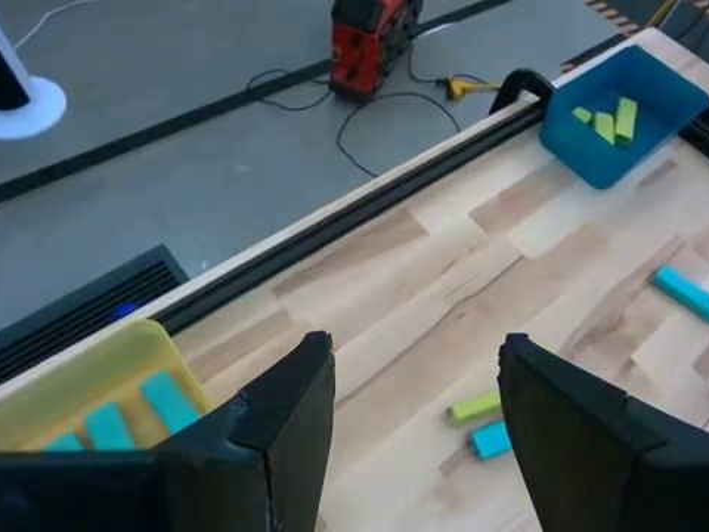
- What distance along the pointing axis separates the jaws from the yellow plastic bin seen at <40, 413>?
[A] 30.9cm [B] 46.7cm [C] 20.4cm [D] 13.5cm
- C
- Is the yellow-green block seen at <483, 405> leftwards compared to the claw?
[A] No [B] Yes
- A
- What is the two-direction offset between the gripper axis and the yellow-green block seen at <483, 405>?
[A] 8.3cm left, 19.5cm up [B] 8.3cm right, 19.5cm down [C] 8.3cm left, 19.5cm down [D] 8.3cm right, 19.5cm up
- B
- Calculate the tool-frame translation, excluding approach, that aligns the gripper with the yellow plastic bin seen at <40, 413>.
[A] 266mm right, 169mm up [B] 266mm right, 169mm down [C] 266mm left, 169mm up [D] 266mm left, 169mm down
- D
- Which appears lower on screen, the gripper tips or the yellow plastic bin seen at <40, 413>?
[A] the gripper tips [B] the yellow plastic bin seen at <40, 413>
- B
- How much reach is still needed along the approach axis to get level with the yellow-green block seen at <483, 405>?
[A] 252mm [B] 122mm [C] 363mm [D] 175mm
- A
